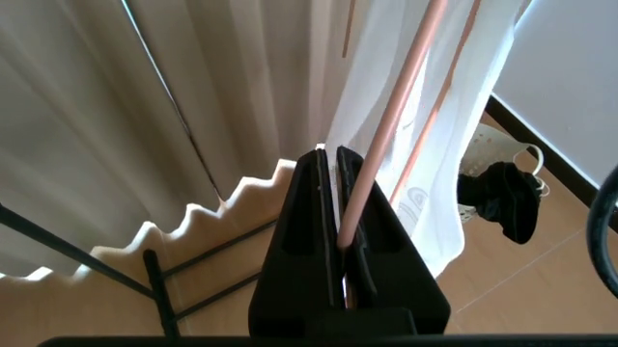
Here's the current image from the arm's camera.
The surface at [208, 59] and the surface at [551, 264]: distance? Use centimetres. 134.5 centimetres
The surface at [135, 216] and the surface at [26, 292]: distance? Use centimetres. 47.0 centimetres
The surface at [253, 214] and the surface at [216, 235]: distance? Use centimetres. 16.1 centimetres
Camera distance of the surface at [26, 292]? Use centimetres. 108.7 centimetres
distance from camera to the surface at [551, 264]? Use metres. 1.139 metres
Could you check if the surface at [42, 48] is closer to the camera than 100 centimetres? Yes
